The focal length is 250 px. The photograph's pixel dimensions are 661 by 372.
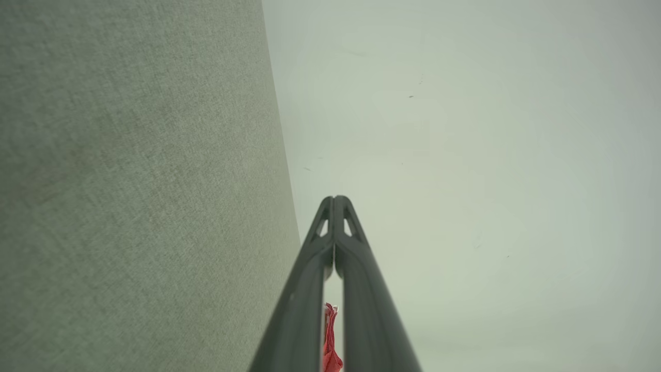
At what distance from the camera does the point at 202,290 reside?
0.719 ft

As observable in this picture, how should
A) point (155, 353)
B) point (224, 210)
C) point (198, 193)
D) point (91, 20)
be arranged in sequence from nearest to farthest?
point (91, 20) < point (155, 353) < point (198, 193) < point (224, 210)

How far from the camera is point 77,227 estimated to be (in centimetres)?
12.0

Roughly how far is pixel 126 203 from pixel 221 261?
0.122 meters

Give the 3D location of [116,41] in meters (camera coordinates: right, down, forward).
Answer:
(-0.124, -0.090, 0.136)

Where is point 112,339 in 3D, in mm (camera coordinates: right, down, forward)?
(-128, 84, 137)

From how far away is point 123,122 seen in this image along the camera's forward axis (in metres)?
0.143

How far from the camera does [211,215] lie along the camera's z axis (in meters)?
0.233

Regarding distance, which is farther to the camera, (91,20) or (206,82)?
(206,82)

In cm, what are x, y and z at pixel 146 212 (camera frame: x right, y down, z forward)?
(-12.2, 1.0, 16.1)

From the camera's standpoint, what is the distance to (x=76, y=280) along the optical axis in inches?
4.67

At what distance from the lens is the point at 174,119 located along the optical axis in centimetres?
18.5

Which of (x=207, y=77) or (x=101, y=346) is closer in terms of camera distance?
(x=101, y=346)

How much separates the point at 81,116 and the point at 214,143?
0.392ft

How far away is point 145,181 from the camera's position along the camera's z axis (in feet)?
0.524

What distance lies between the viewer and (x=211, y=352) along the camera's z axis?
23.3 centimetres

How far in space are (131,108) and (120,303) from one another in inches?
4.65

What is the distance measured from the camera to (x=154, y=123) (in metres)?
0.165

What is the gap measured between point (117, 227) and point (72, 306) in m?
0.045

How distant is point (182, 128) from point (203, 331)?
17.9 centimetres

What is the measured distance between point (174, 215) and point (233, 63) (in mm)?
194

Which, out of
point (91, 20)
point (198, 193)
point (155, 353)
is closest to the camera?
point (91, 20)
